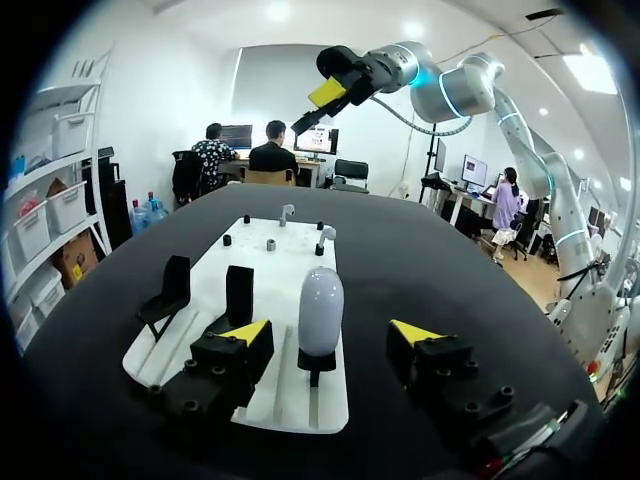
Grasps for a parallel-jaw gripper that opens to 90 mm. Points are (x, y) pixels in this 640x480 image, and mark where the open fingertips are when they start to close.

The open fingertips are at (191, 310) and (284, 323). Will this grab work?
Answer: No

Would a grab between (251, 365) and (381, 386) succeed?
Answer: No

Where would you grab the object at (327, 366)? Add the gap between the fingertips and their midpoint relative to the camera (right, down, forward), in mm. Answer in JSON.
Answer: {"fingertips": [[279, 327], [357, 334]], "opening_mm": 44, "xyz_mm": [-6, 48, 109]}

